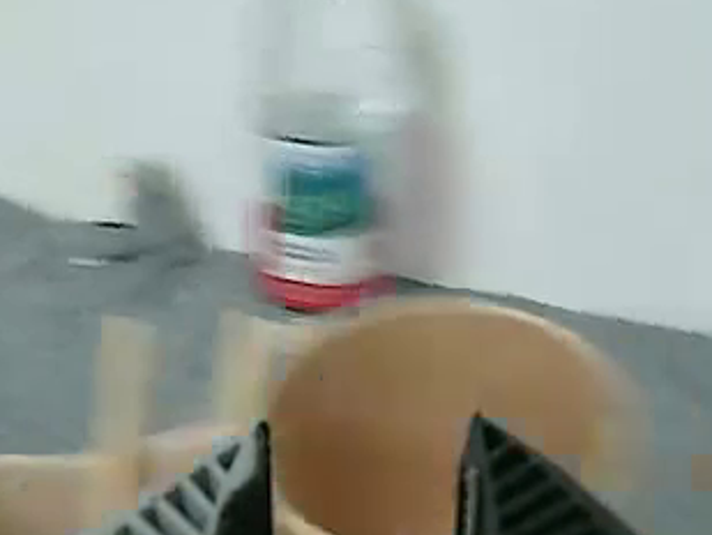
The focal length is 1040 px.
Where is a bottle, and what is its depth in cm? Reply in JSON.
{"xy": [330, 91], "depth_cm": 42.9}
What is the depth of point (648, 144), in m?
0.48
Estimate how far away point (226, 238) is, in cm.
59.1
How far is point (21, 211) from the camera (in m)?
0.63
